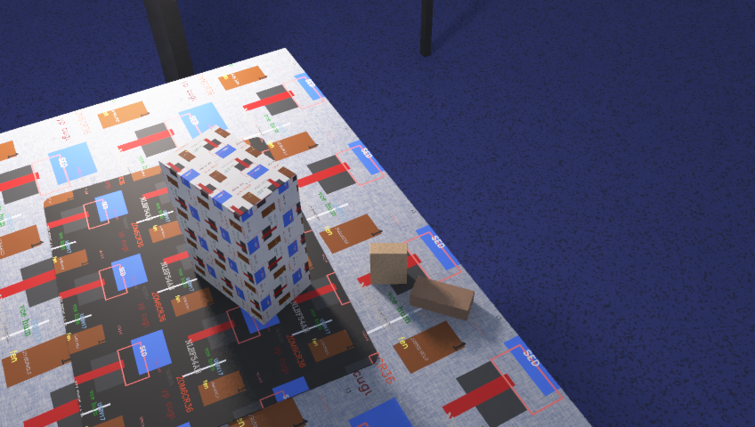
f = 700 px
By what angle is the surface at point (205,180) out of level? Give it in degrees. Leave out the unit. 0
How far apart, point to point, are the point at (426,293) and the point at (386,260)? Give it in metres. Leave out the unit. 0.081
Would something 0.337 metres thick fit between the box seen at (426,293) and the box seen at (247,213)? no
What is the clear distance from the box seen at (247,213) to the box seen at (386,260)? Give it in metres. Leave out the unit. 0.097
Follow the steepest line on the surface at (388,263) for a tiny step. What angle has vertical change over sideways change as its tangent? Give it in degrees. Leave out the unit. 90
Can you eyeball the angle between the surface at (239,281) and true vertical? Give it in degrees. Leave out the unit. 0
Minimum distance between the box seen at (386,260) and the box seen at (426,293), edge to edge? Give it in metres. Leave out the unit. 0.017
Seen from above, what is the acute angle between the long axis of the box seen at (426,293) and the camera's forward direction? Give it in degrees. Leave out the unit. 69
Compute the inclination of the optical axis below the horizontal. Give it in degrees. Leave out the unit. 46
